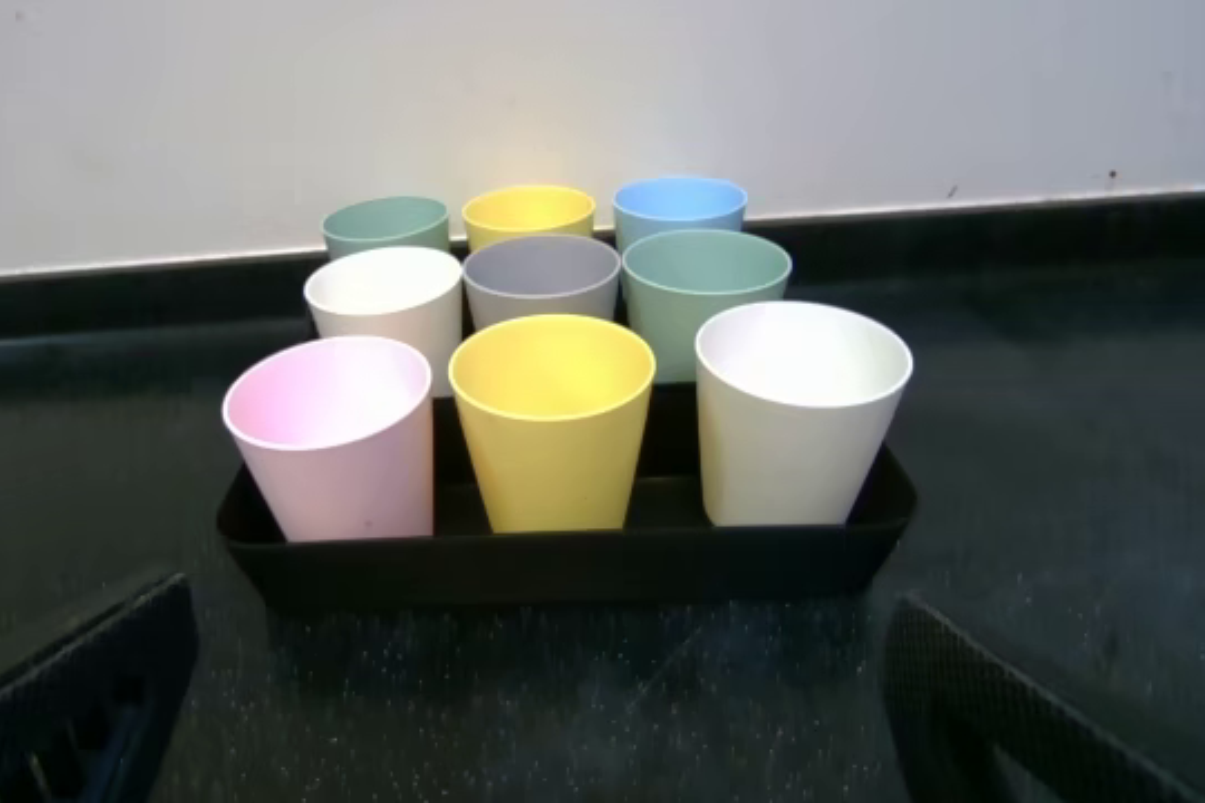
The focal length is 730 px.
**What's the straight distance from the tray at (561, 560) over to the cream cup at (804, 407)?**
The Euclidean distance from the tray to the cream cup measures 9.9 centimetres.

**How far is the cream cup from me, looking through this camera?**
The distance from the camera to the cream cup is 22.6 centimetres.

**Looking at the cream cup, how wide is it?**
The cream cup has a width of 6.2 centimetres.

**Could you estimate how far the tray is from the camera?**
The camera depth at the tray is 26.3 centimetres.

